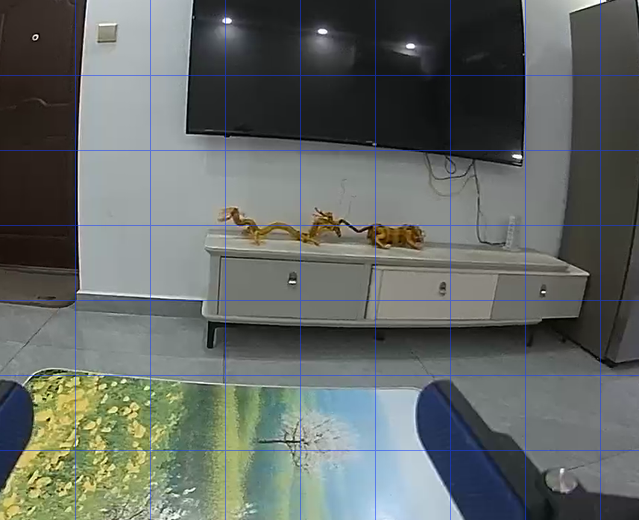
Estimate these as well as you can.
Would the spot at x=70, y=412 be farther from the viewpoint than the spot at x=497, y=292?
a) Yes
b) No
b

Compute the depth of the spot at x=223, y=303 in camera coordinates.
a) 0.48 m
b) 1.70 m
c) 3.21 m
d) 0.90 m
b

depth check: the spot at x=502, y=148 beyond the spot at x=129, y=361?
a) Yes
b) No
a

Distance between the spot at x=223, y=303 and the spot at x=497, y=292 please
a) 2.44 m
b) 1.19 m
b

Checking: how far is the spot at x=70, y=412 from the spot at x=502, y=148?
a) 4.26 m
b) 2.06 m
b

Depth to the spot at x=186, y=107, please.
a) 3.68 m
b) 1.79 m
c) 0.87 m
b

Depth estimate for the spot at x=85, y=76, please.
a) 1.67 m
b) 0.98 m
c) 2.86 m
a

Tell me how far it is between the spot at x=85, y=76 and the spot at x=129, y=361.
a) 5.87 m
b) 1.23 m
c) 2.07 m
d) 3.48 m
b

